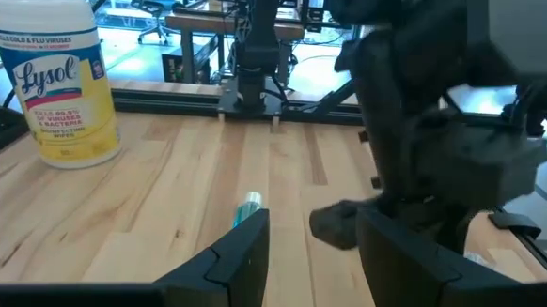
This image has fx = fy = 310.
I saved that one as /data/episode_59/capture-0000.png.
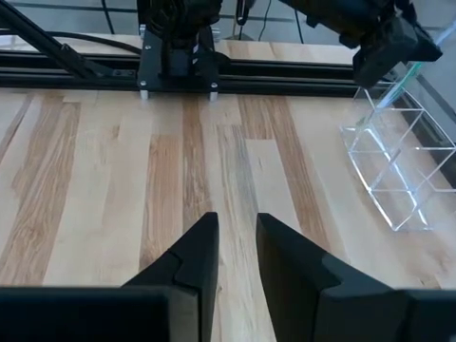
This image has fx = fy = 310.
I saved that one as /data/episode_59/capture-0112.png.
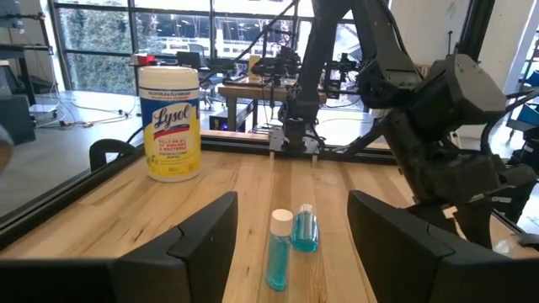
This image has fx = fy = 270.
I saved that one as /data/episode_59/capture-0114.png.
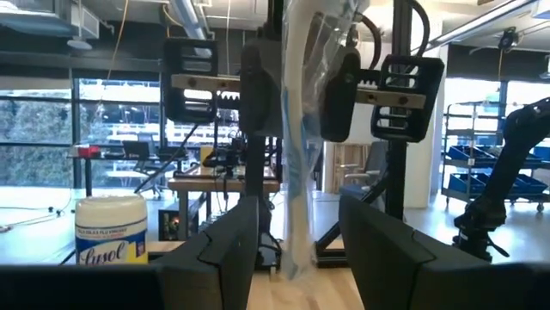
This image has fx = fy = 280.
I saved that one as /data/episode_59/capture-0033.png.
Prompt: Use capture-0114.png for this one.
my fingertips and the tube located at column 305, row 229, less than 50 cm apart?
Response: Yes

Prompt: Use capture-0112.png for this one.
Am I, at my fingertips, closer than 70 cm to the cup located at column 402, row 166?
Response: Yes

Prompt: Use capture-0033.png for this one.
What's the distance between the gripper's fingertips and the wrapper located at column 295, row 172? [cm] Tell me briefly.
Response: Estimated at 1.4 cm.

